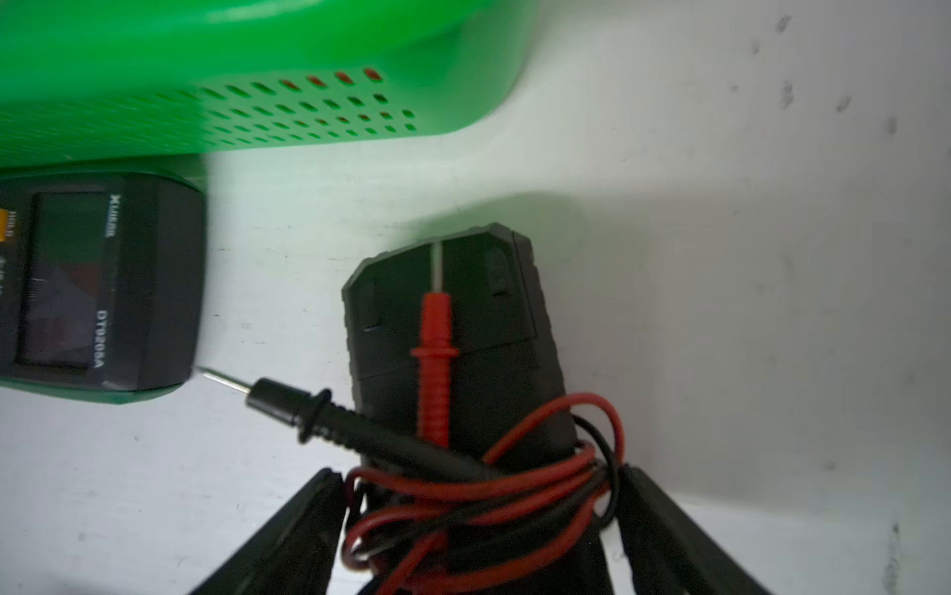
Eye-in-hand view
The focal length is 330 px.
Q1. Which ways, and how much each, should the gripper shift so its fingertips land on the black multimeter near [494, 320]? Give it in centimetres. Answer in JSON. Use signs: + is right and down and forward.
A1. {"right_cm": 0.4, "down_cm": -3.9, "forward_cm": 2.0}

